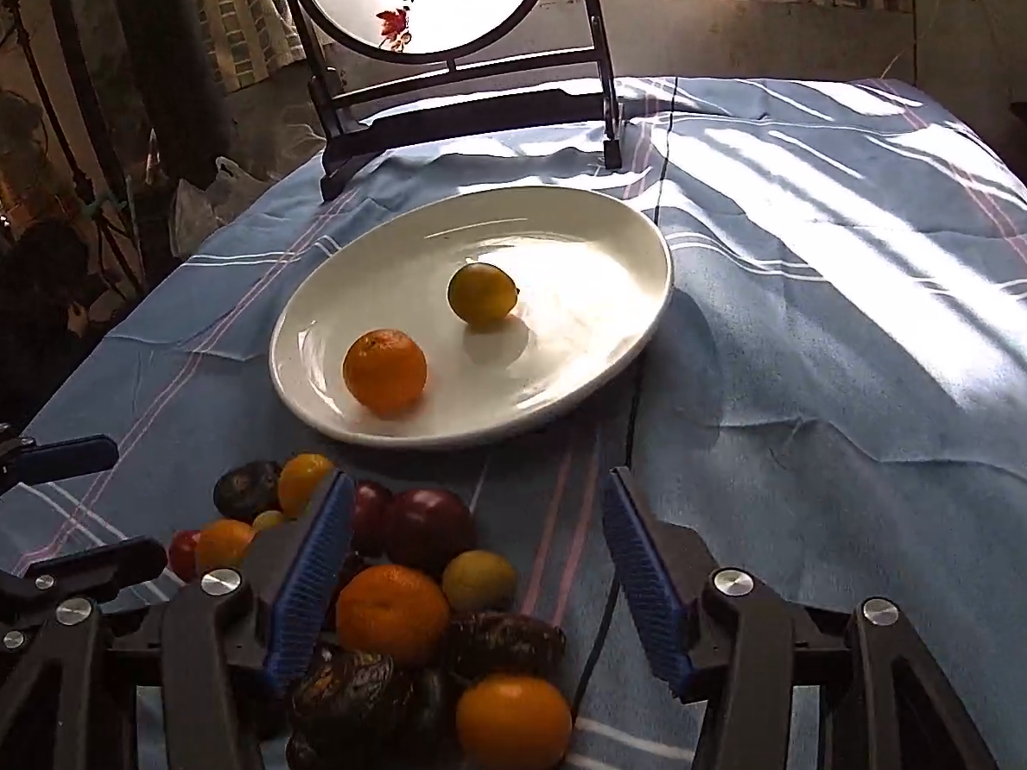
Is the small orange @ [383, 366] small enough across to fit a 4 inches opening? yep
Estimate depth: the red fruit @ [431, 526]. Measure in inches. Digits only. 7.9
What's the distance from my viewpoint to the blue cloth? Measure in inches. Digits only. 8.5
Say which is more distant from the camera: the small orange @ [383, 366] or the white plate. white plate
